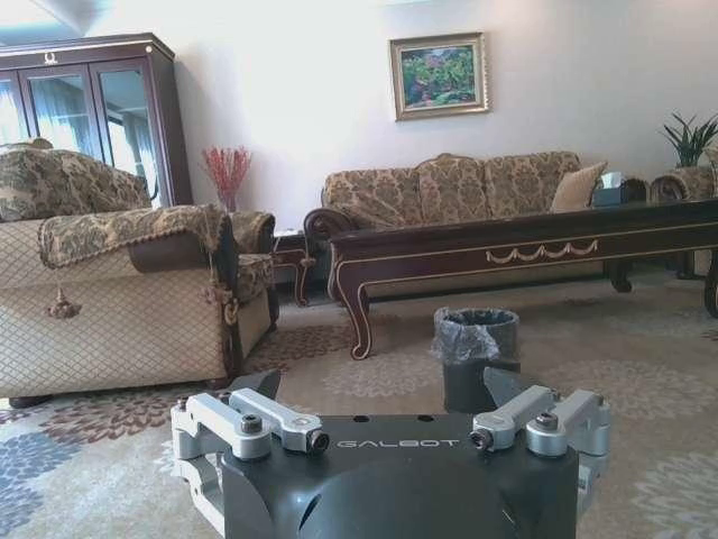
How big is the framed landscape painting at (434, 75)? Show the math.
Actual size ≈ 77.0 cm
Edges: (393, 80), (486, 71)
Size in the image = √((486 − 393)² + (80 − 71)²) = 93 px
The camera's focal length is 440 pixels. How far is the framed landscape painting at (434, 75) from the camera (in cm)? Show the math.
Depth = focal length × actual size / size in the image = 440 × 77.0 / 93 = 364.3 cm
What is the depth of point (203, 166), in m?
3.712
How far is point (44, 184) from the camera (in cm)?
155.7
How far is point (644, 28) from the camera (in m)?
3.623
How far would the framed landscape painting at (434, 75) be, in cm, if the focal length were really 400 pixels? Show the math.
Depth = focal length × actual size / size in the image = 400 × 77.0 / 93 = 331.2 cm
